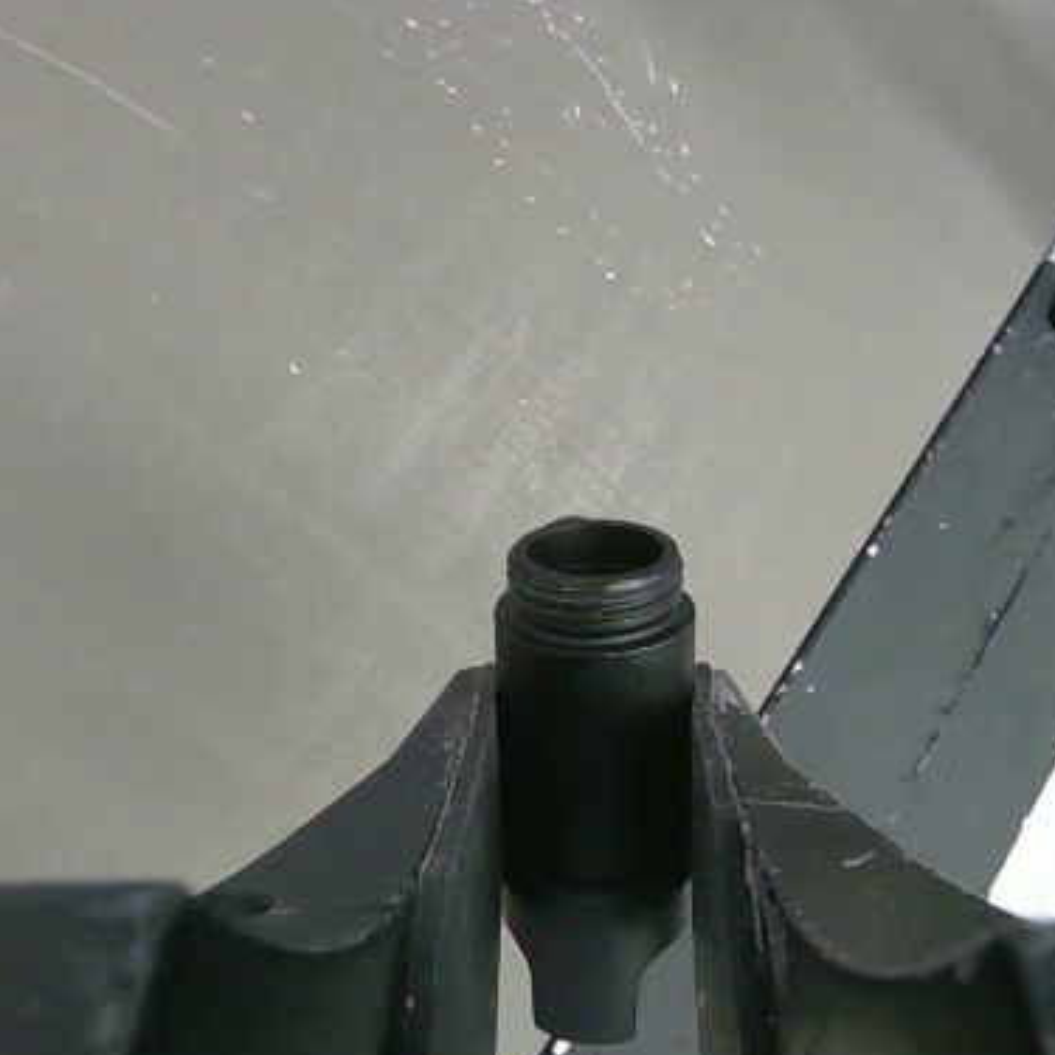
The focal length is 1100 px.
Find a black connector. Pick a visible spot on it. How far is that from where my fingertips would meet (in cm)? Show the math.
Where the fingertips would meet: pixel (600, 700), depth ≈ 14.9 cm
Black connector: pixel (595, 783), depth ≈ 12.5 cm
Ahead = object depth - fingertip depth = 12.5 - 14.9 = -2.4 cm
Right of the fingertips ≈ -0.1 cm
Down from the fingertips ≈ 0.6 cm
Total distance = √(ahead² + right² + down²) = √((-2.4)² + (-0.1)² + 0.6²) = 2.5 cm
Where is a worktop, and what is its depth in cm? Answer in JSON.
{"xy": [102, 305], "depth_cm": 31.4}
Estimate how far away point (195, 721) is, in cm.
31.6
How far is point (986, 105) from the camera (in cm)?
44.2
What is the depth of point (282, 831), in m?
0.324
